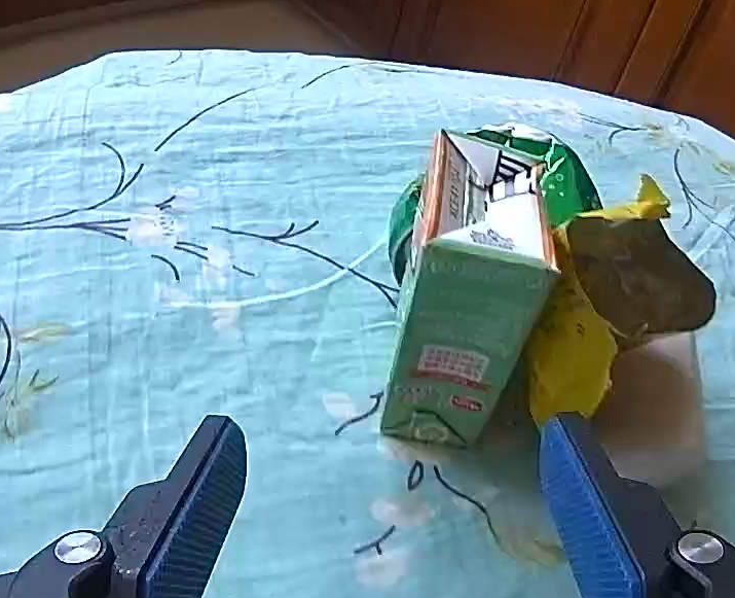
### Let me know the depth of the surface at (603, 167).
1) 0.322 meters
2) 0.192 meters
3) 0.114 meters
1)

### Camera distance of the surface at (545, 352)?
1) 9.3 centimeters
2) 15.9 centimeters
2)

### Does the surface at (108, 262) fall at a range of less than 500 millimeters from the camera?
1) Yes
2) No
1)

